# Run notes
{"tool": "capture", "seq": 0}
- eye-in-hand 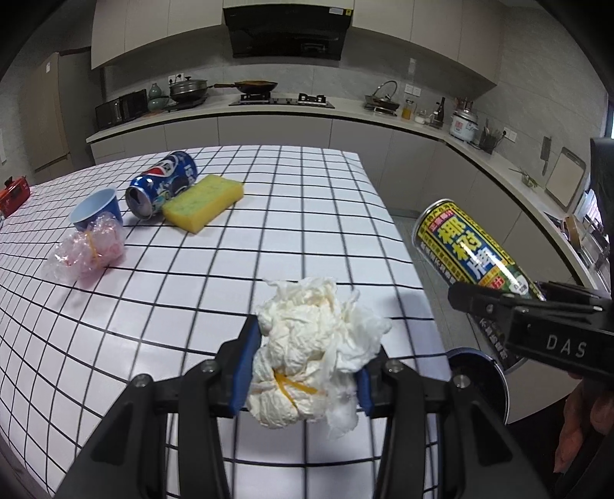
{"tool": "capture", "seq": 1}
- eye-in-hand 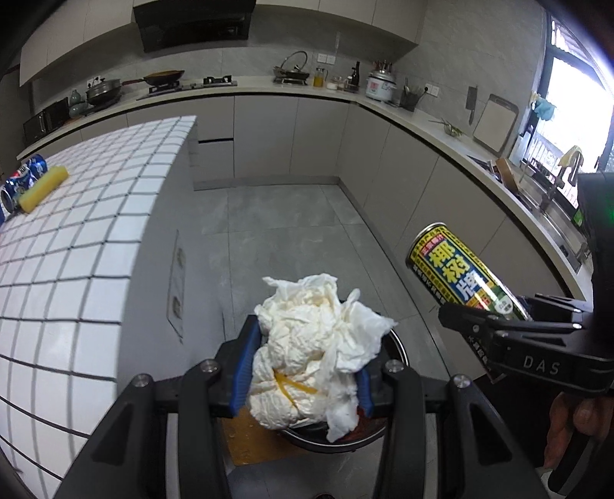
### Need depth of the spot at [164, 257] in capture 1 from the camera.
30.5 centimeters

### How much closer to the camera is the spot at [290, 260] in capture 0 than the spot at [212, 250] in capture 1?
108.8 centimeters

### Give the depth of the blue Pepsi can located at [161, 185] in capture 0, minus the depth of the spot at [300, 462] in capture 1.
-40.9 centimeters

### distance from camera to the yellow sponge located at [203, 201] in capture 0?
26.6 centimeters

